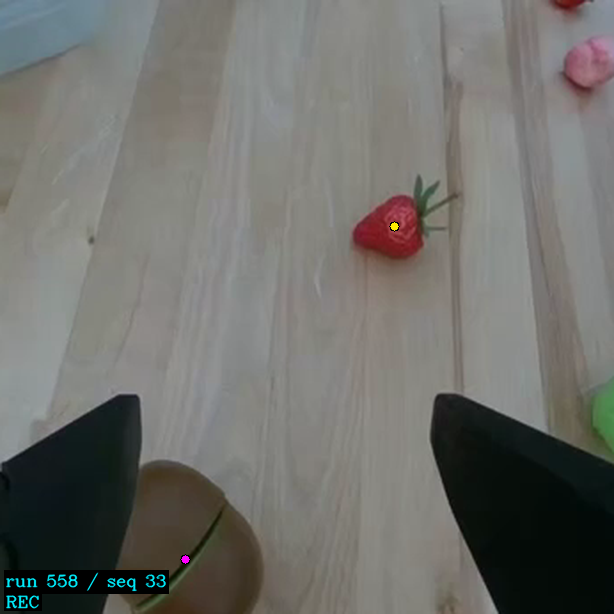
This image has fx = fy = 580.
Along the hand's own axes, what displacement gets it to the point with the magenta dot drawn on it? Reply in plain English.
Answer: 2.9cm to the left, 8.4cm down and 5.7cm forward in the gripper frame.
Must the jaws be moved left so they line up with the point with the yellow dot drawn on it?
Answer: no
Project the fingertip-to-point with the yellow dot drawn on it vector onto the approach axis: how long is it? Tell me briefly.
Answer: I'd say 18.9cm.
